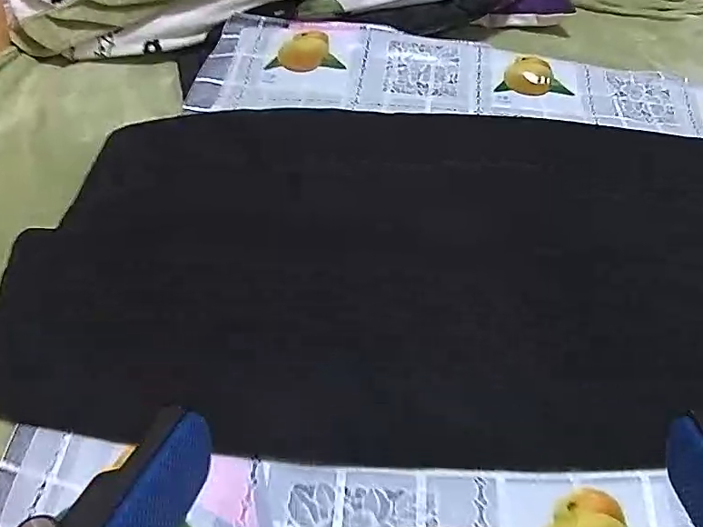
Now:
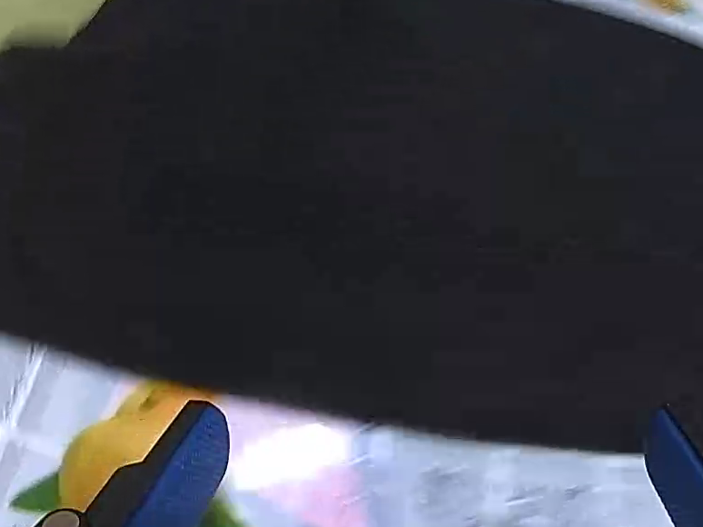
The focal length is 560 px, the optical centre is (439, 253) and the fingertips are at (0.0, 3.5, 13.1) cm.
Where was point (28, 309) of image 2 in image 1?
[71, 407]
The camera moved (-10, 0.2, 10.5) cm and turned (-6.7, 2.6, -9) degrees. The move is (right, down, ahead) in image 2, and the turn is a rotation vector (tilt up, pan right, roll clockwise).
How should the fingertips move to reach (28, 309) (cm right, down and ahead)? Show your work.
Match in image 1: (71, 407)
Lens distortion: too large to triangulate
Depth ≈ 16.1 cm
Right of the camera ≈ -14.8 cm
Down from the camera ≈ 2.0 cm
Offset = (right, down, depth) - fingertips = (-14.8, 2.0, 16.1) - (0.0, 3.5, 13.1) = (-14.8, -1.5, 3.0) cm
Would closing now pinch that exact spot? no
